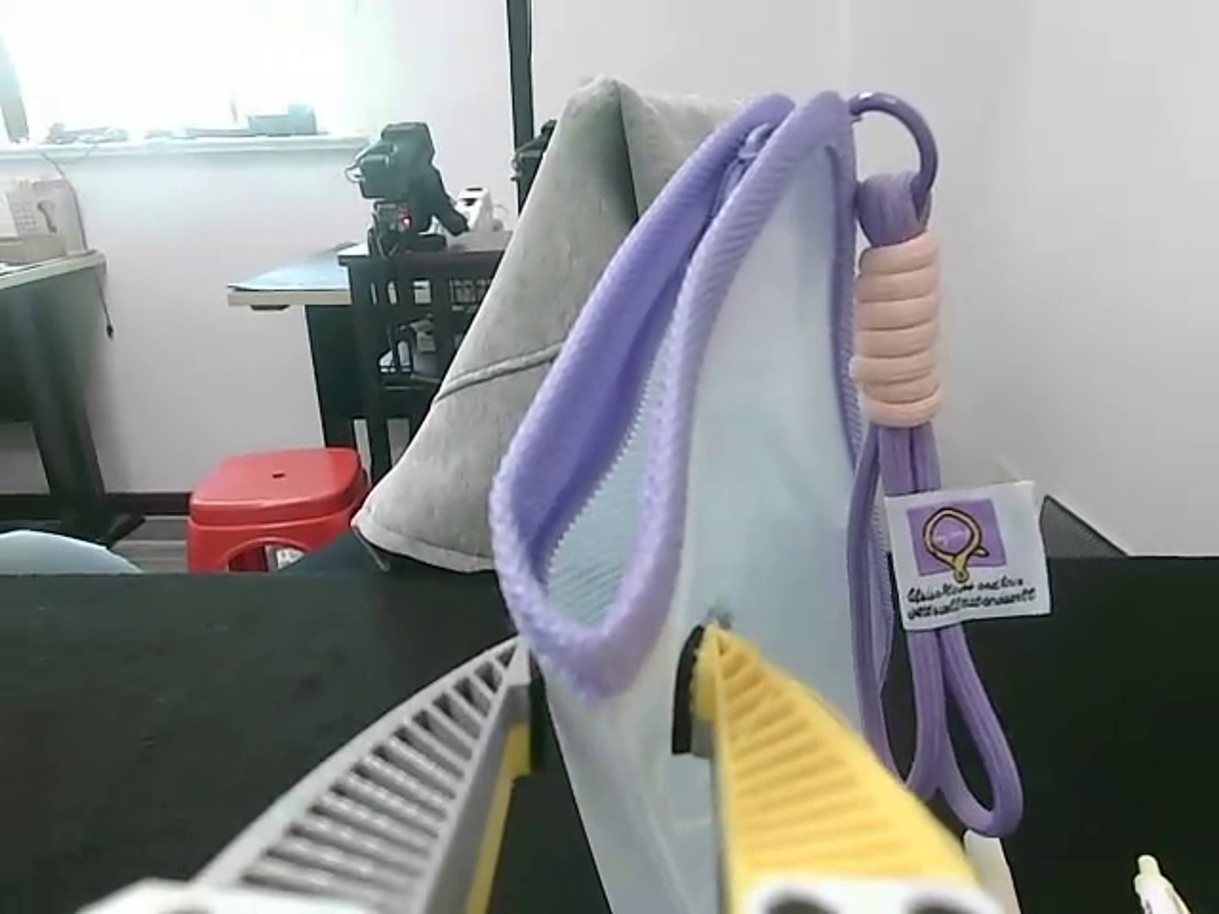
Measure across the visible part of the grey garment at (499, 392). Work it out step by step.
Actual span ≈ 27.1 cm
Edge pixels: (413, 556), (656, 97)
Apparent span = √((656 - 413)² + (556 - 97)²) = 519 px
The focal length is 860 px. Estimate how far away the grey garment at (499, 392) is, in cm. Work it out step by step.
Distance from the camera = focal length · actual span / apparent span = 860 · 27.1 / 519 = 44.9 cm
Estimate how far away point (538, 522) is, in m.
0.10
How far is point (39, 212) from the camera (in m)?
2.01
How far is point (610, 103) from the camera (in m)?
0.45
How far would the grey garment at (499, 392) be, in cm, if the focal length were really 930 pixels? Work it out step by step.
Distance from the camera = focal length · actual span / apparent span = 930 · 27.1 / 519 = 48.6 cm
